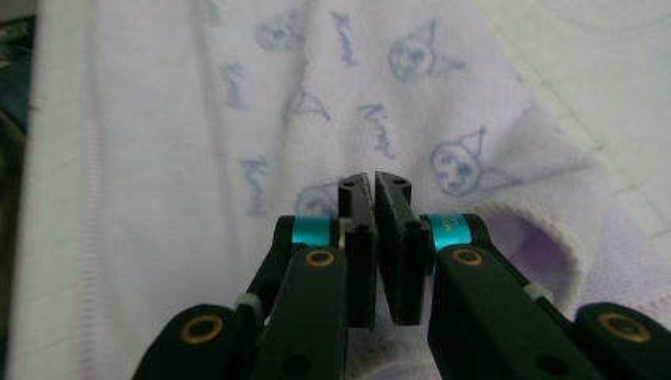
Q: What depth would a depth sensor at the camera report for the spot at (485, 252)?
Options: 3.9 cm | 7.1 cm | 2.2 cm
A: 7.1 cm
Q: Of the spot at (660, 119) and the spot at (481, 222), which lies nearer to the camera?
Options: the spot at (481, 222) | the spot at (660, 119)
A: the spot at (481, 222)
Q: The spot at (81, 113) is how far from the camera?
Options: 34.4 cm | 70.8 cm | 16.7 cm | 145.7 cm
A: 16.7 cm
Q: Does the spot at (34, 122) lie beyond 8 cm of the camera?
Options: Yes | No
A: Yes
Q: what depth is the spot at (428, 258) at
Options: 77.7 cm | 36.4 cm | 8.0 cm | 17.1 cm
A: 8.0 cm
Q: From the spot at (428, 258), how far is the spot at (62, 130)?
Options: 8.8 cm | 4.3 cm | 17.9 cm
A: 17.9 cm
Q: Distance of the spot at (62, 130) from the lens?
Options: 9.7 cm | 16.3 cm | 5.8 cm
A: 16.3 cm
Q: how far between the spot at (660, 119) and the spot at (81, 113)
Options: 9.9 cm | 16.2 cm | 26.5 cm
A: 26.5 cm
